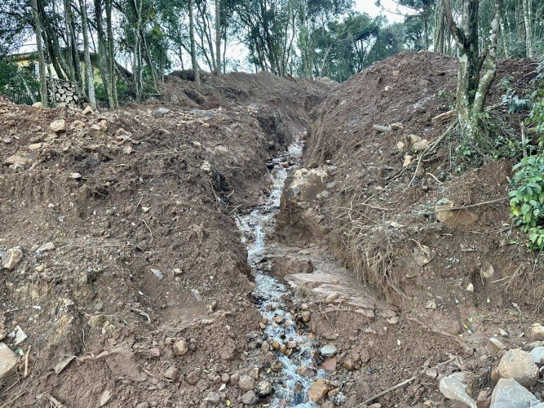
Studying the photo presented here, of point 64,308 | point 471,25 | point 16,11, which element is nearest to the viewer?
point 64,308

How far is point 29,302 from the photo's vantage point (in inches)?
163

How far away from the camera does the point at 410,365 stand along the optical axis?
384 cm

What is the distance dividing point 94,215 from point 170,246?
119cm

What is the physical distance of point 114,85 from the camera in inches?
375

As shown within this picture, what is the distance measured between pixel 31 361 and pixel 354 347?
3330mm

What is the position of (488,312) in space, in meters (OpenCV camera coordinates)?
(2.40, 1.20, 4.04)

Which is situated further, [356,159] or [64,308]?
[356,159]

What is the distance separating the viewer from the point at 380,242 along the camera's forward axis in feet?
15.8

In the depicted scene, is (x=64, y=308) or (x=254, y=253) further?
(x=254, y=253)

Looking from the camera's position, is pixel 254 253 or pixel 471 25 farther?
pixel 254 253

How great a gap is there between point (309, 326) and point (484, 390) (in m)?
2.22

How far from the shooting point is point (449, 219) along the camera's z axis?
458 cm

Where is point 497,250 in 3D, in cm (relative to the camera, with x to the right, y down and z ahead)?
(264, 54, 425)

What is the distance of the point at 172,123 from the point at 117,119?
1380 mm

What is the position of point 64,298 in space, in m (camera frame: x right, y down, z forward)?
(-2.26, 1.03, 4.18)

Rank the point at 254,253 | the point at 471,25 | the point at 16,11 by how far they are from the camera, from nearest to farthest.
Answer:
the point at 471,25
the point at 254,253
the point at 16,11

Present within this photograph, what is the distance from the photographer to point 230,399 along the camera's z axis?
12.3 feet

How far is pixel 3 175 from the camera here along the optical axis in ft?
17.7

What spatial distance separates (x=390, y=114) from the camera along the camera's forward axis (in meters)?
7.70

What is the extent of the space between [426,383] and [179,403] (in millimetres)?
2342

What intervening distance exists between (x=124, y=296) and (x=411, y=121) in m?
5.52

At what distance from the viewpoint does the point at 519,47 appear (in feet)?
38.5
